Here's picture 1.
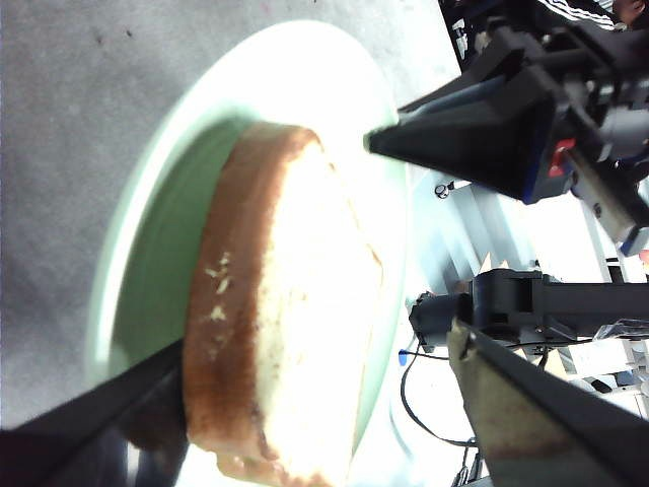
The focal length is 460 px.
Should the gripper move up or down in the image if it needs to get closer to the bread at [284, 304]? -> Up
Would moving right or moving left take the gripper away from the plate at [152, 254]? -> Right
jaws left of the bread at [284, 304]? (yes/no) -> No
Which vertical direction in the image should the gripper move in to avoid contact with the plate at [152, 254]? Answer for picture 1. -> Down
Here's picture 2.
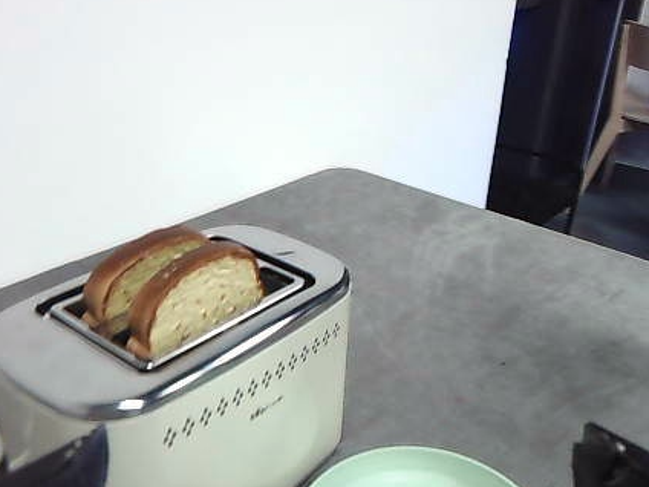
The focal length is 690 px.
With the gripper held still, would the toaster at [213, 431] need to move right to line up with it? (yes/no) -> Yes
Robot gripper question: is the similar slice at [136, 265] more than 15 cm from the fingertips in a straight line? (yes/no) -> Yes
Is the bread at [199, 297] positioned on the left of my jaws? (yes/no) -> Yes
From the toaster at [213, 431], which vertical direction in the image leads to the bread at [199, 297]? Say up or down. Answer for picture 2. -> Up
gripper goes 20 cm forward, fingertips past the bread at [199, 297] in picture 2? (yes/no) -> No
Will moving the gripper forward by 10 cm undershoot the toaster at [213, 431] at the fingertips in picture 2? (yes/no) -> Yes
